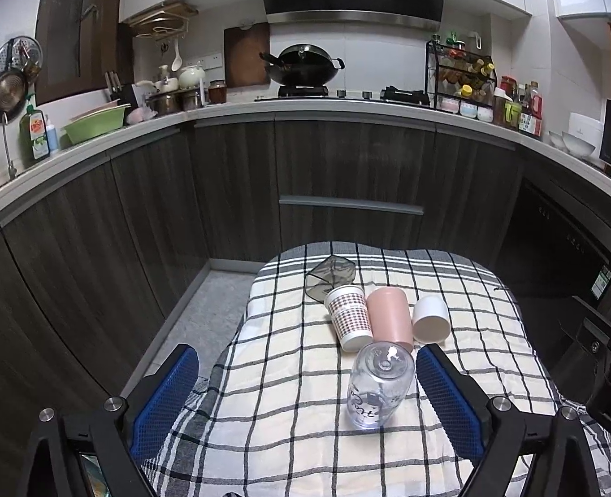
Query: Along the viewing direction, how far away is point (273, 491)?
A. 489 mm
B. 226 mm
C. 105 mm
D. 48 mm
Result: B.
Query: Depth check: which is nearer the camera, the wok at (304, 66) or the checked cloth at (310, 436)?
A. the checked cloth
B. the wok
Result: A.
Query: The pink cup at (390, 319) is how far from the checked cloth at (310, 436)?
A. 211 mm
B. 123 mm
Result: A.
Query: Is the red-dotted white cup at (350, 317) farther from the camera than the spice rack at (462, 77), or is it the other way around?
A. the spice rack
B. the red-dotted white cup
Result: A.
